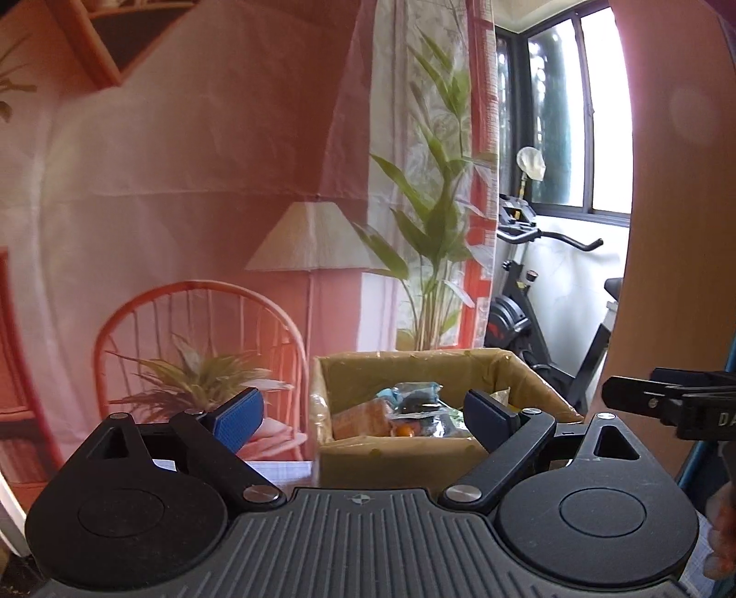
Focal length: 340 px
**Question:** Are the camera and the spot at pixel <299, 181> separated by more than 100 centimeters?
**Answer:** no

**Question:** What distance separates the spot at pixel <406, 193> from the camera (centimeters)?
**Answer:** 66.0 centimeters

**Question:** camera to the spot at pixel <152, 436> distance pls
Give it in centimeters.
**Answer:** 8.0 centimeters

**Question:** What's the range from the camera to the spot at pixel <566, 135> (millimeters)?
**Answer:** 1482 millimeters

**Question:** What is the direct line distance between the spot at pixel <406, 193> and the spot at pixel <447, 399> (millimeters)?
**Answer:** 405 millimeters

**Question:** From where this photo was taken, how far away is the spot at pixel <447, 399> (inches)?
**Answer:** 19.7 inches

